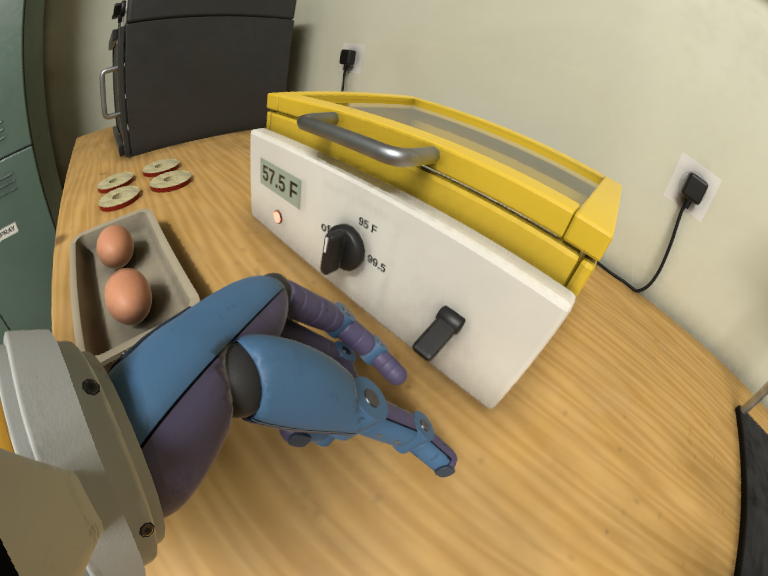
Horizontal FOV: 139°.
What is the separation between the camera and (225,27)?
45.5 cm

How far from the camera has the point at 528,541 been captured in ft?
0.459

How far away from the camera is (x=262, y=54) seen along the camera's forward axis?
56.2cm

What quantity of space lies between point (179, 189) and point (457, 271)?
43.0 centimetres

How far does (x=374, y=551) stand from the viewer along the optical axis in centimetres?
13.1

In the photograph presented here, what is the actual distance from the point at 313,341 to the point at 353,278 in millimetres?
110

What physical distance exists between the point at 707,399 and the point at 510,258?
0.410 metres

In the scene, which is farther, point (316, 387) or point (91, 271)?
point (91, 271)

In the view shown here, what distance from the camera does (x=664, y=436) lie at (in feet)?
0.672

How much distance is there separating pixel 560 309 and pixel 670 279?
0.435 m

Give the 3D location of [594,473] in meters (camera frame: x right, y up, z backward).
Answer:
(0.164, -0.145, -0.178)

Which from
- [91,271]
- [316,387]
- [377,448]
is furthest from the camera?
[91,271]

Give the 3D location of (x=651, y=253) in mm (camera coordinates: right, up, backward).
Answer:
(433, 56, -381)

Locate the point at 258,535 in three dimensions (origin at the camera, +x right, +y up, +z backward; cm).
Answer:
(-6.8, -13.5, -12.6)

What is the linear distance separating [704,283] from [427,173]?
0.508m

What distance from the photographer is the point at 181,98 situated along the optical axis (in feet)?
1.620

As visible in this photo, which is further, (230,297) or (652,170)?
(652,170)

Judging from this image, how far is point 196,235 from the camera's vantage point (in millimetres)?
314

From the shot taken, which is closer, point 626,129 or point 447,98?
point 626,129

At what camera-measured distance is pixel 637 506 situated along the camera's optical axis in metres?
0.152

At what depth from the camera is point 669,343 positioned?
12.71 inches

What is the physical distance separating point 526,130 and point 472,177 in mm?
391

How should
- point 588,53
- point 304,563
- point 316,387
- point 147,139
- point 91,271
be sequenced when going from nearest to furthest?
1. point 316,387
2. point 304,563
3. point 91,271
4. point 588,53
5. point 147,139
